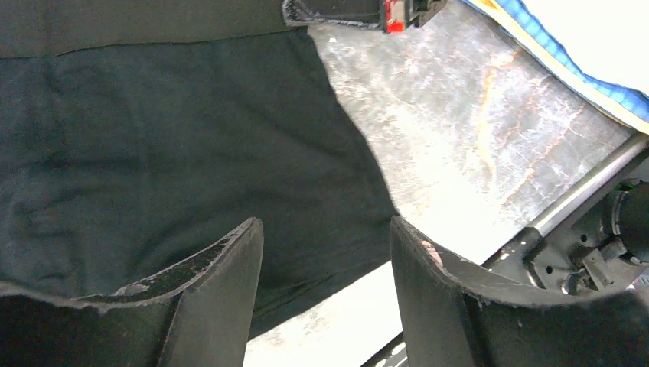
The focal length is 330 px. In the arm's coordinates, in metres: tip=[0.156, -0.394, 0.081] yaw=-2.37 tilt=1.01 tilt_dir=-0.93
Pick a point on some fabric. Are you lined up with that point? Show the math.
Fabric: at (170, 141)
Spot straight below the gripper: (304, 225)
Gap right in the image ≈ -0.083 m
Gap up in the image ≈ 0.052 m
Image right, in the arm's axes = (cos(yaw), sin(yaw)) = (cos(-2.37), sin(-2.37)) = (-0.717, -0.697)
Image up, in the arm's axes = (-sin(yaw), cos(yaw)) = (0.697, -0.717)
Move = gap right × image right + gap up × image up = -0.083 × (-0.717, -0.697) + 0.052 × (0.697, -0.717) = (0.096, 0.021) m
New position = tip + move = (0.156, -0.394) + (0.096, 0.021) = (0.252, -0.373) m
Distance to move = √(0.096² + 0.021²) = 0.098 m
Lined up (within 0.02 m)? 0.098 ≥ 0.02, so no
